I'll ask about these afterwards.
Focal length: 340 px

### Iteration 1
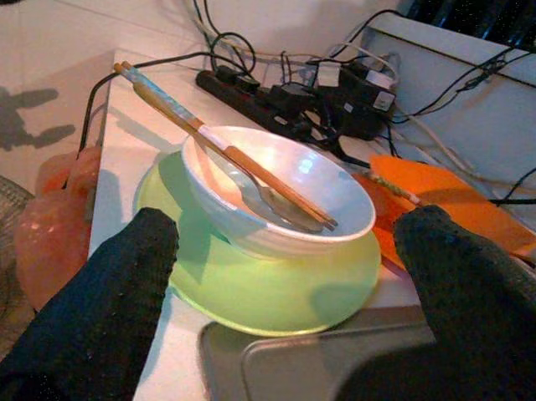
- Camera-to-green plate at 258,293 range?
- 23.0 cm

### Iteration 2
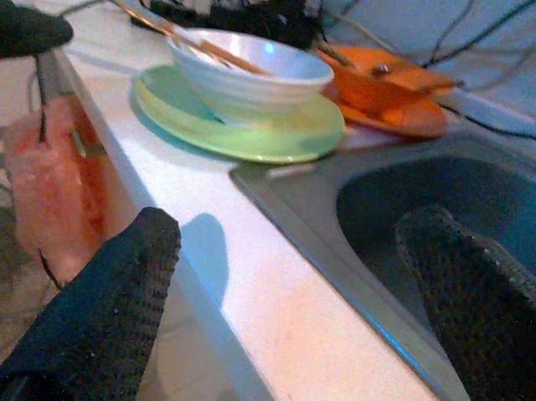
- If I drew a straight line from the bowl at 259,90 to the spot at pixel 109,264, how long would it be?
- 22.5 cm
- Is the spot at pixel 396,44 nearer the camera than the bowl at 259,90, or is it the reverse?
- the bowl at 259,90

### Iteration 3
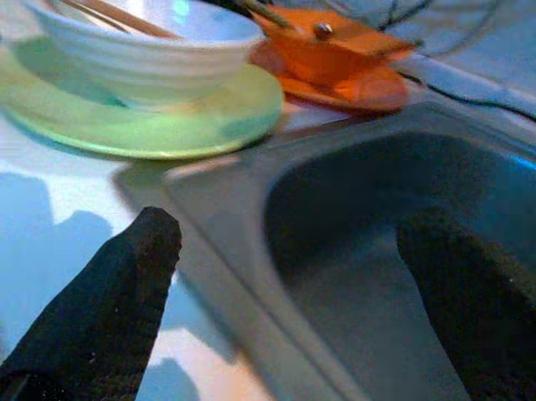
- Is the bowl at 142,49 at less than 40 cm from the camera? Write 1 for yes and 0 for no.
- 1
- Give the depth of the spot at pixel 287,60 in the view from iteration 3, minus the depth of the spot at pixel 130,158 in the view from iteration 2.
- 10.1 cm
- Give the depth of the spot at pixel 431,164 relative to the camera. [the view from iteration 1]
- 56.9 cm
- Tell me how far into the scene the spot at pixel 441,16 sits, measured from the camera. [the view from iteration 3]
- 43.6 cm
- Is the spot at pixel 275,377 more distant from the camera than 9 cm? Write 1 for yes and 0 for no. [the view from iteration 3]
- 1
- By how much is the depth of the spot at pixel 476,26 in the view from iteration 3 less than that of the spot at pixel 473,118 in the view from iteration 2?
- 10.0 cm
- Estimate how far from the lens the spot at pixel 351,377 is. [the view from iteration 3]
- 12.8 cm
